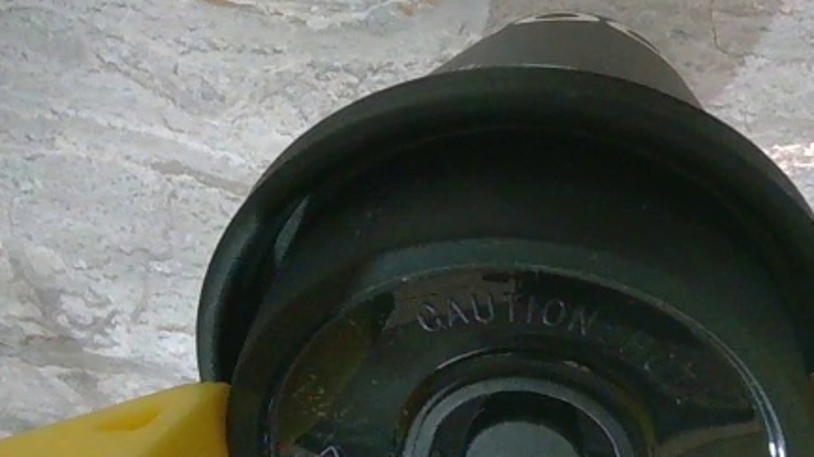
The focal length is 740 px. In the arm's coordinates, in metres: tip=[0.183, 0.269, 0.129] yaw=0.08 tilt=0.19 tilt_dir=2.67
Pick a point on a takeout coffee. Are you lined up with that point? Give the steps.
Takeout coffee: at (529, 251)
Spot straight below the gripper: (520, 414)
Error right in the image: about 0.002 m
Error up in the image: about 0.028 m
Image right, in the arm's axes = (cos(yaw), sin(yaw)) = (cos(0.08), sin(0.08)) = (0.997, 0.080)
Image up, in the arm's axes = (-sin(yaw), cos(yaw)) = (-0.080, 0.997)
Move = error right * image right + error up * image up = 0.002 * (0.997, 0.080) + 0.028 * (-0.080, 0.997) = (0.000, 0.028) m
Goal = tip + move = (0.183, 0.269) + (0.000, 0.028) = (0.183, 0.297) m
Distance to move = sqrt(0.000^2 + 0.028^2) = 0.028 m
Lined up (within 0.02 m)? 0.028 >= 0.02, so no
